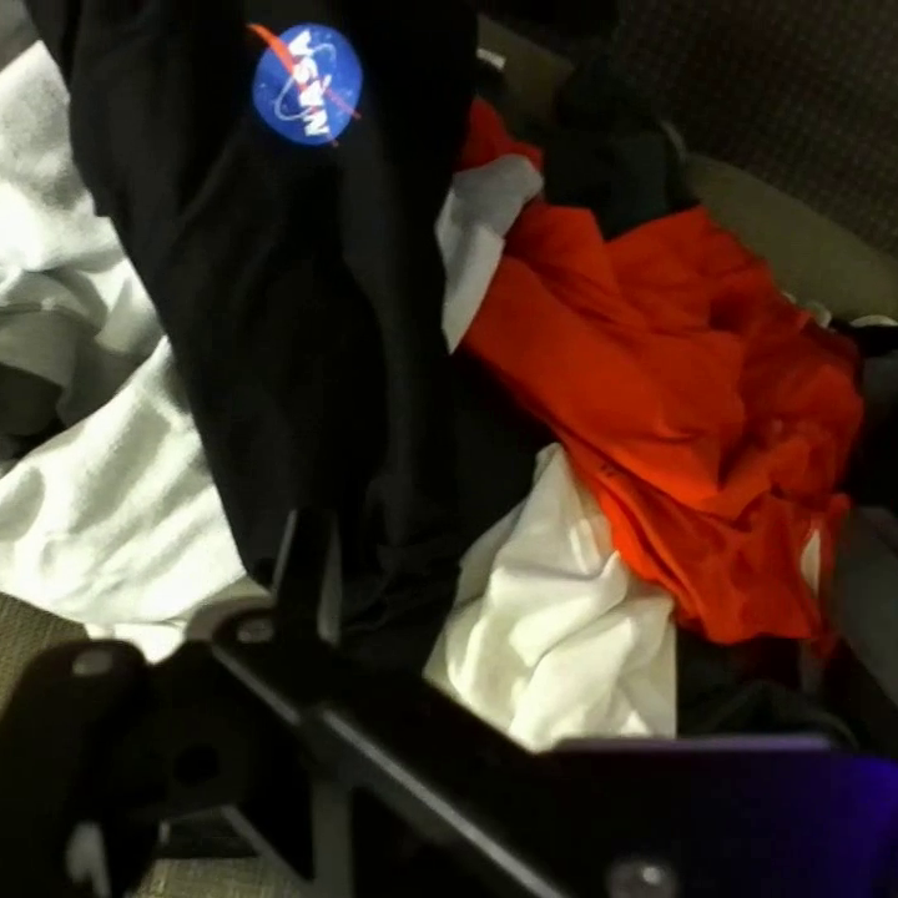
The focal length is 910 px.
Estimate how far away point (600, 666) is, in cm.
53.3
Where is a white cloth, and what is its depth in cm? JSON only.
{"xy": [553, 659], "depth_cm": 53.2}
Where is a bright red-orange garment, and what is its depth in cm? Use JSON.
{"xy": [641, 338], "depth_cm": 58.3}
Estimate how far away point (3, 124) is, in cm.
50.7
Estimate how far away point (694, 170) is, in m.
0.89
